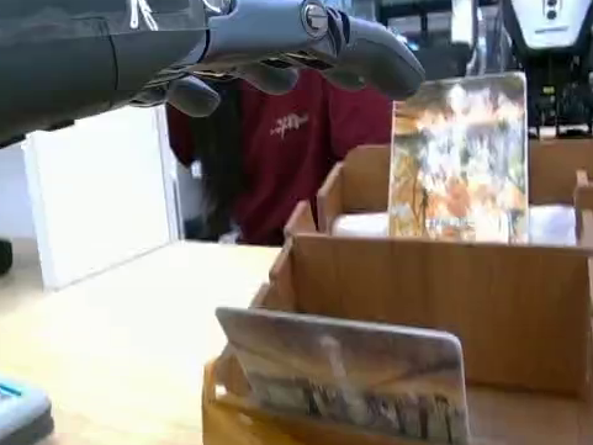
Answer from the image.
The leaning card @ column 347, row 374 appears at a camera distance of 10.9 centimetres.
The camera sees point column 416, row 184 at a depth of 20.8 centimetres.
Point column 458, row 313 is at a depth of 16.9 centimetres.
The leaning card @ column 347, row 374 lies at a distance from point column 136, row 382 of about 23.5 centimetres.
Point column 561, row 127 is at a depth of 182.3 centimetres.
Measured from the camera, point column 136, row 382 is 31.0 centimetres away.
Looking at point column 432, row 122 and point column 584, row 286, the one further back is point column 432, row 122.
